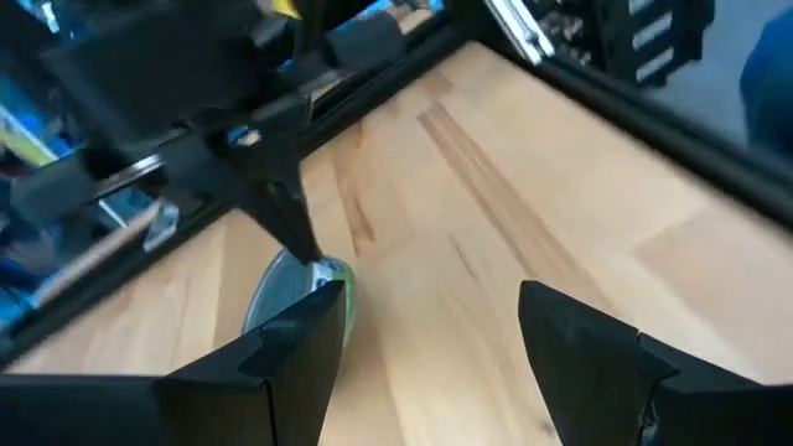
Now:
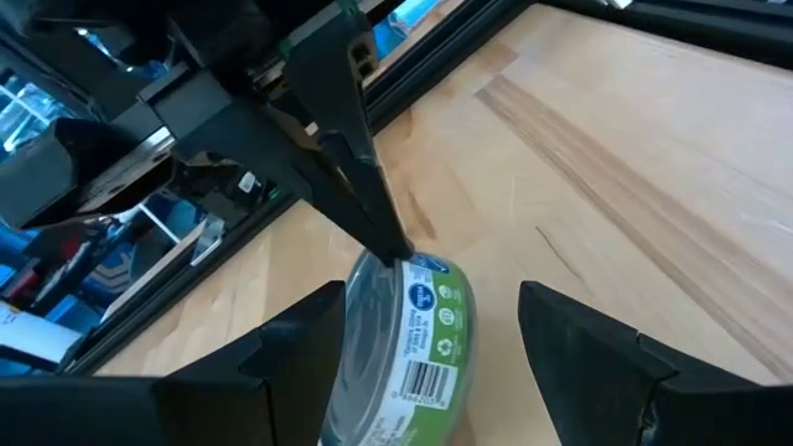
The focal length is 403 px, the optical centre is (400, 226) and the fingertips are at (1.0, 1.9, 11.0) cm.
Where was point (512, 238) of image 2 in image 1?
[431, 244]
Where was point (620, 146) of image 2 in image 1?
[516, 179]
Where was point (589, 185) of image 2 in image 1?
[490, 206]
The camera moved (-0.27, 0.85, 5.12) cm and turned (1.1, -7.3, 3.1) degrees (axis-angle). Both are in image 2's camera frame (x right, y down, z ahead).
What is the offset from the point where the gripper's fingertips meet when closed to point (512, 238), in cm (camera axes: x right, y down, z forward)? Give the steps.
Match in image 1: (431, 244)
Lens distortion: small
Without the rotation = (431, 244) rotated by (-1.1, 7.3, -3.1) degrees = (485, 249)
Disparity in x = 485 - 512 = -27 px
Pixels from centre = 485 - 400 = 85 px
Depth = (focal length * move right - pixels from centre * move ahead) / disparity = (403 * (-0.27) - 85 * 5.12) / (-27) = (-108.81 - 435.2) / (-27) = -544.01 / (-27) = 20.1 cm
Right of the camera = (x - centre x) * depth / focal length = (512 - 400) * 20.1 / 403 = 5.6 cm
Down from the camera = (y - centre y) * depth / focal length = (238 - 226) * 20.1 / 403 = 0.6 cm
From the fingertips = (right, down, depth) - fingertips = (5.6, 0.6, 20.1) - (1.0, 1.9, 11.0) = (4.6, -1.3, 9.1) cm
Would the fingertips close on that exact spot? no
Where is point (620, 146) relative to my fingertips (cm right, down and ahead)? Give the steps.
Match in image 1: (516, 179)
Lens distortion: small
Without the rotation = (516, 179) rotated by (-1.1, 7.3, -3.1) degrees = (571, 177)
Disparity in x = 571 - 620 = -49 px
Pixels from centre = 571 - 400 = 171 px
Depth = (focal length * move right - pixels from centre * move ahead) / disparity = (403 * (-0.27) - 171 * 5.12) / (-49) = (-108.81 - 875.52) / (-49) = -984.33 / (-49) = 20.1 cm
Right of the camera = (x - centre x) * depth / focal length = (620 - 400) * 20.1 / 403 = 11.0 cm
Down from the camera = (y - centre y) * depth / focal length = (146 - 226) * 20.1 / 403 = -4.0 cm
From the fingertips = (right, down, depth) - fingertips = (11.0, -4.0, 20.1) - (1.0, 1.9, 11.0) = (10.0, -5.9, 9.1) cm
Would the fingertips close on that exact spot? no
